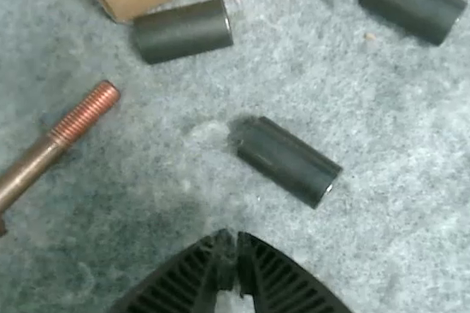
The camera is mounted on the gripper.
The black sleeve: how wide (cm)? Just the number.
1.7
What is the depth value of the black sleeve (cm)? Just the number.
13.1
